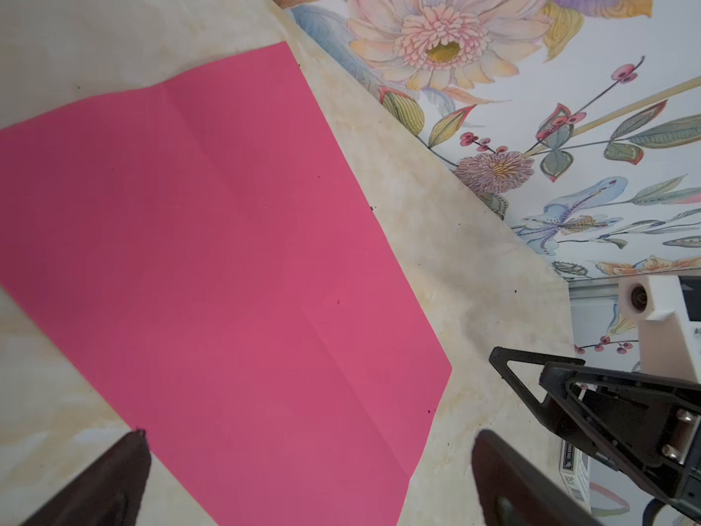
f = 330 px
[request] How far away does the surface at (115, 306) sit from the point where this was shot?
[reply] around 13.0 centimetres
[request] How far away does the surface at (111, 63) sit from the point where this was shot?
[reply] around 14.2 centimetres
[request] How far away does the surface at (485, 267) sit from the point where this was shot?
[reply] around 42.2 centimetres
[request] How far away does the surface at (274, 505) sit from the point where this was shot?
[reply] around 17.3 centimetres
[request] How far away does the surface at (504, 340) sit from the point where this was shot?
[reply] around 43.2 centimetres
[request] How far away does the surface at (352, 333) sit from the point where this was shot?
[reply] around 23.5 centimetres
